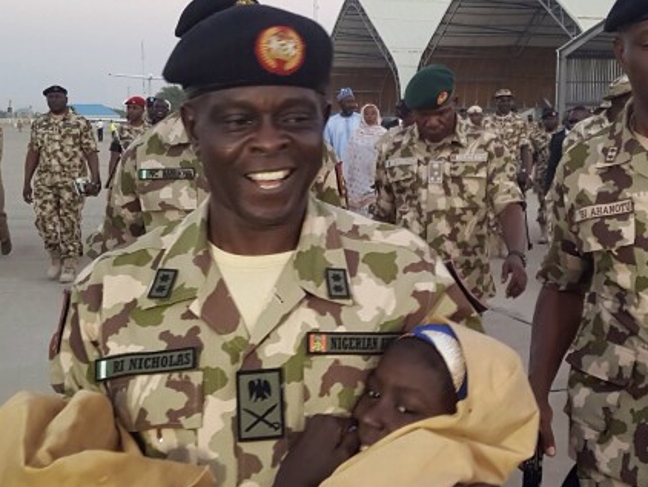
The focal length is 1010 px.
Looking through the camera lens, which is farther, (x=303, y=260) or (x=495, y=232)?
(x=495, y=232)

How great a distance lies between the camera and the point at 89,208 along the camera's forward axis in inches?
713

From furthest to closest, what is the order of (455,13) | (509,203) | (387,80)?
(387,80)
(455,13)
(509,203)

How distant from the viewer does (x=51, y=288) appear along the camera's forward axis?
9977 millimetres

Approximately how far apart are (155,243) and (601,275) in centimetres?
119

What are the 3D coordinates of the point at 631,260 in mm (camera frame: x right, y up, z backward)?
(741, -42, -2441)

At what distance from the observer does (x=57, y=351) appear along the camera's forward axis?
73.3 inches

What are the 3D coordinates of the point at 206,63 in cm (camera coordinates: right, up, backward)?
(-20, 30, -174)

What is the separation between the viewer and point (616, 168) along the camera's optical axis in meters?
2.51

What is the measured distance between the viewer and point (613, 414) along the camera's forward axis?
246 centimetres

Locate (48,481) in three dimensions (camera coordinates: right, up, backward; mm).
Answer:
(-390, -336, -1410)

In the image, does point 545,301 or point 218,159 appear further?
point 545,301

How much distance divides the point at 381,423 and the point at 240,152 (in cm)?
53

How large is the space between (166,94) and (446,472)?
61.7 m

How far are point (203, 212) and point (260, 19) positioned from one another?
41cm

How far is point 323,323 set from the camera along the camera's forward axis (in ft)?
5.89

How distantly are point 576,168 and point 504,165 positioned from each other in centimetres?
311

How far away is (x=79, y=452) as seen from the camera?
148 cm

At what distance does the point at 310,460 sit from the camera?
160 cm

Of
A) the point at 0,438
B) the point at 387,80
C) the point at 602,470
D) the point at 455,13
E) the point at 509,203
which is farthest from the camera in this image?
the point at 387,80

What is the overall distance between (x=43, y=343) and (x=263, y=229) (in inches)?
241

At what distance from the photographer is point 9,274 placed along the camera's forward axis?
10.9 metres

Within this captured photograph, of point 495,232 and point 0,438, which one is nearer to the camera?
point 0,438
